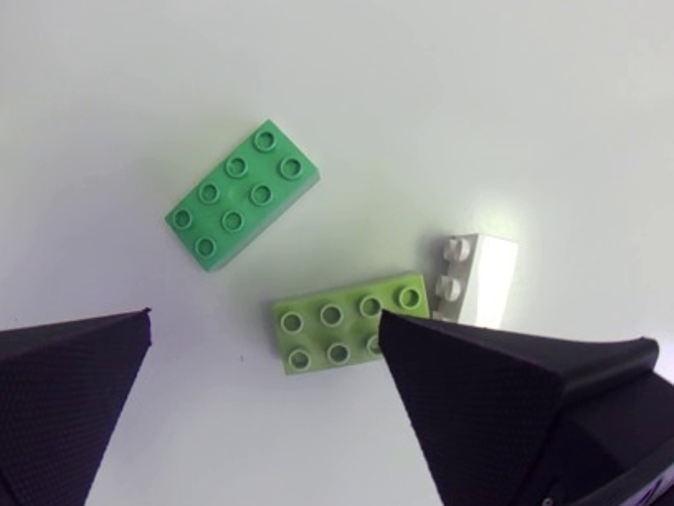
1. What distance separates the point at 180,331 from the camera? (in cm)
16.8 centimetres.
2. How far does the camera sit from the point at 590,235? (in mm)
167 millimetres.
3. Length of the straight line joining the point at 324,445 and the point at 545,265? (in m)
0.139 metres.
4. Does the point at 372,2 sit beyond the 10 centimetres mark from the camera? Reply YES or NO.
YES.
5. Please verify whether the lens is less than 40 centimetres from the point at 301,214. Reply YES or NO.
YES.
